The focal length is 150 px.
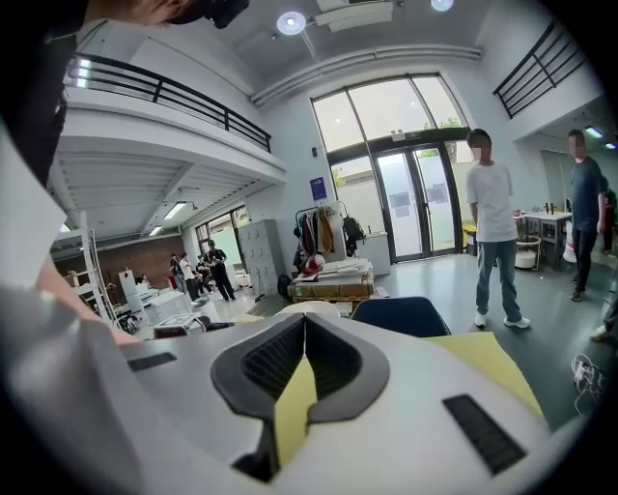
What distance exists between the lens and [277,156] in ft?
10.60

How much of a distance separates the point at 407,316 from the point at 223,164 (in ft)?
8.60

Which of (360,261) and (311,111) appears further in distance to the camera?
(311,111)

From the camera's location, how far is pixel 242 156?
2.09 m

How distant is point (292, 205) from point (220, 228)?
10.077 ft

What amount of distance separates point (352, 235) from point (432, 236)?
1837mm

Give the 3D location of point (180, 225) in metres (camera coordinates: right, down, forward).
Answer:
(-5.140, -0.724, 4.781)

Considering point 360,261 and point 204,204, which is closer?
point 360,261

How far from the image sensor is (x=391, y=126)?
2431 mm

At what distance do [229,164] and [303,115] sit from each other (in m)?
2.33

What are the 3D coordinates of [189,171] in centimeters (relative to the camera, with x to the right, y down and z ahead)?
(-176.3, -108.2, 170.7)

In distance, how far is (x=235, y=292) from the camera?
12.736 ft

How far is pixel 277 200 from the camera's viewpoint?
3434 millimetres

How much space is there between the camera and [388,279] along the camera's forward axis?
7.534 feet

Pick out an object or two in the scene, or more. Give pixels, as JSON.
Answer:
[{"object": "plate", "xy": [311, 309]}]

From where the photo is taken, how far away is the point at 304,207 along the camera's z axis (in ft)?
10.49

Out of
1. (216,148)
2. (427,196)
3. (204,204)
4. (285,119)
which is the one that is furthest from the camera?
(204,204)

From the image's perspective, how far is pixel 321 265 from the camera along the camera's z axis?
221.4 centimetres
